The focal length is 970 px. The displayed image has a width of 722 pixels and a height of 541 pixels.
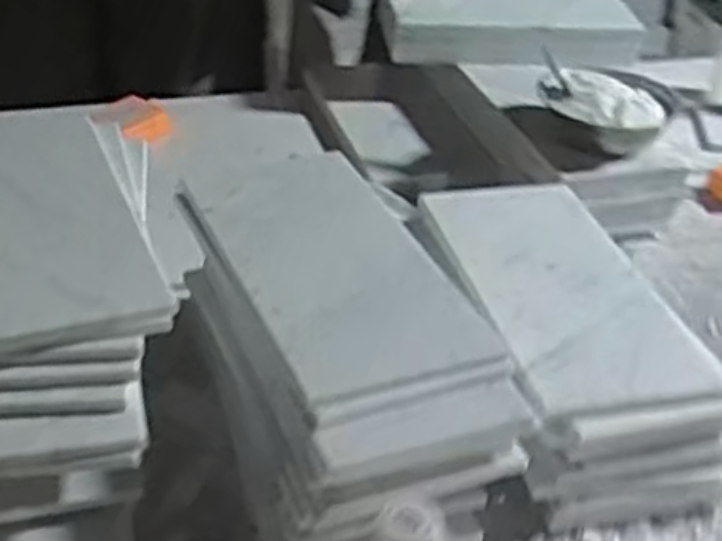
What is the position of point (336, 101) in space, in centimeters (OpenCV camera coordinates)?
(-3.1, -21.0, 123.8)

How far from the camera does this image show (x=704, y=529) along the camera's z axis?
2.387 ft

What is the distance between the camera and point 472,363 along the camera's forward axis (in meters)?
0.668

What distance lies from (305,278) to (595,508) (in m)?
0.275

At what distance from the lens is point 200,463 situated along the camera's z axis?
0.721 metres

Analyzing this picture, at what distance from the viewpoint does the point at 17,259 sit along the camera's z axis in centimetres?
69.1

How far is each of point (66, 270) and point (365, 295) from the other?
0.699 feet

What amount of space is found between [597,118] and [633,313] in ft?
1.023

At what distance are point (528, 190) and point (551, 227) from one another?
2.13 inches

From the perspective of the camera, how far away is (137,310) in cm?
65.5

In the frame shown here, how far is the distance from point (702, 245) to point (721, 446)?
0.389m

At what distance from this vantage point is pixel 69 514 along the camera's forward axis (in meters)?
0.637

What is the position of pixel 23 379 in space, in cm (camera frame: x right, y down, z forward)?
(-22.1, 7.1, 62.7)

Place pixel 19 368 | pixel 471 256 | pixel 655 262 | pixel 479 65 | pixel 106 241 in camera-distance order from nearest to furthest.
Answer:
pixel 19 368, pixel 106 241, pixel 471 256, pixel 655 262, pixel 479 65

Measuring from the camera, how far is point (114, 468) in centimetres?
62.5

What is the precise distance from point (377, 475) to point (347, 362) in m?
0.079

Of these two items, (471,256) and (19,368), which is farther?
(471,256)

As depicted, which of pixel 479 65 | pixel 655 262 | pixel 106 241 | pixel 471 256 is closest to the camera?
pixel 106 241

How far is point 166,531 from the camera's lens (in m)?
0.676

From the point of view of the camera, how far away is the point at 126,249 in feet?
2.275

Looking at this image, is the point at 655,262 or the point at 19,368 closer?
the point at 19,368

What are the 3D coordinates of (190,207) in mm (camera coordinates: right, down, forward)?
(-144, -52, 822)

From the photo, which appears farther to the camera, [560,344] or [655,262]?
[655,262]
